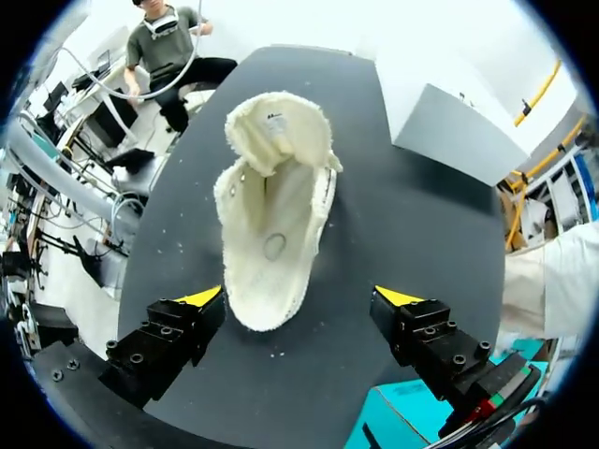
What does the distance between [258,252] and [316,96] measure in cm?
31.5

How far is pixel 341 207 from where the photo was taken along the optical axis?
0.256 m

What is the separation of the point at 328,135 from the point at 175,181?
0.248 metres

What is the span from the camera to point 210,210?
24.8 cm

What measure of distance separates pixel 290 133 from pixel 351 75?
36.8 cm

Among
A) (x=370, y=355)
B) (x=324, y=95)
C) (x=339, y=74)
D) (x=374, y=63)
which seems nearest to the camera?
(x=370, y=355)

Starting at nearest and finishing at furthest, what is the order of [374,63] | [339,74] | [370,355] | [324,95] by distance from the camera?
1. [370,355]
2. [324,95]
3. [339,74]
4. [374,63]

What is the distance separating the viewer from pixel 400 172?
0.280 metres

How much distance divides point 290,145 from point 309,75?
1.046 ft

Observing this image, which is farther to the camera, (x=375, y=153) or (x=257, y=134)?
(x=375, y=153)

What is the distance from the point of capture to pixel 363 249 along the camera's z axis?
0.782 ft

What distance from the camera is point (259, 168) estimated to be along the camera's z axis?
176 mm

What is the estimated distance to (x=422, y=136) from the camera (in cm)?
25.6

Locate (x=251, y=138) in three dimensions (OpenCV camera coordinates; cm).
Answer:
(-4.3, -7.3, 15.9)

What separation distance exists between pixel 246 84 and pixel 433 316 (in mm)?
484

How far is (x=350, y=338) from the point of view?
202mm

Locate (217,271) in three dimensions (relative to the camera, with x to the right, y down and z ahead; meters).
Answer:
(-0.102, 0.061, 0.223)

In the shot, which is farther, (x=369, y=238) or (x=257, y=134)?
(x=369, y=238)

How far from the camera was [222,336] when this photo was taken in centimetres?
19.6

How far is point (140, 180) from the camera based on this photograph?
752 mm

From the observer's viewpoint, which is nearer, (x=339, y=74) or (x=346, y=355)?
(x=346, y=355)

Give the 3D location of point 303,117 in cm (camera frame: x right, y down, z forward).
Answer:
(0.2, -8.4, 14.5)

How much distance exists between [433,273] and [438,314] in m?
0.212
